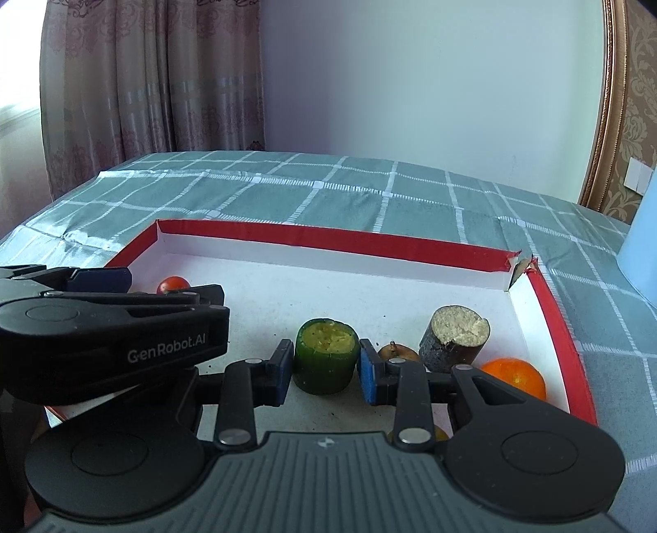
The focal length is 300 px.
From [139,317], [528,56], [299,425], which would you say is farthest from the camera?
[528,56]

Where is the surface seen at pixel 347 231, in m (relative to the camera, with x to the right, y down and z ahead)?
(0.017, -0.031, 0.225)

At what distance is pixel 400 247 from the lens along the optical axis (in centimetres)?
22.2

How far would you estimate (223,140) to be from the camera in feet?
3.541

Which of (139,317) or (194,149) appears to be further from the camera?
(194,149)

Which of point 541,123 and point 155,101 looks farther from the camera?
point 155,101

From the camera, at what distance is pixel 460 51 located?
0.681 meters

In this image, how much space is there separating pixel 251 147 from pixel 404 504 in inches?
53.40

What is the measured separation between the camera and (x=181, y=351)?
0.089 metres

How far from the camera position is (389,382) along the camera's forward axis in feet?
0.307

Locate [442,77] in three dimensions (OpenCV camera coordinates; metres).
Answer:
(0.367, -0.609, 0.758)

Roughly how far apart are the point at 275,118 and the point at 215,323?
1235mm

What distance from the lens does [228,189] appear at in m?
0.381

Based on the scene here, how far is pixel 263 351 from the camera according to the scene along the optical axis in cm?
17.6

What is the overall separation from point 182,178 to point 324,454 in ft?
1.550

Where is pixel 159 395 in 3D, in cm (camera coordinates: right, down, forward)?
(-4.6, 3.4, 7.2)

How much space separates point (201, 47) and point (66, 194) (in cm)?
73.7

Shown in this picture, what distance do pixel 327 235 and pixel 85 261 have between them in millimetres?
253

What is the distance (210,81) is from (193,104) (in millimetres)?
186

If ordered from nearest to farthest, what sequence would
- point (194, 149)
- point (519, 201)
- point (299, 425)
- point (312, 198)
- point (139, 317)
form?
point (139, 317) < point (299, 425) < point (312, 198) < point (519, 201) < point (194, 149)

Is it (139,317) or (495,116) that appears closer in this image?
(139,317)

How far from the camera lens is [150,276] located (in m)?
0.229

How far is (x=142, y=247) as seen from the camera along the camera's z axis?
0.229 meters
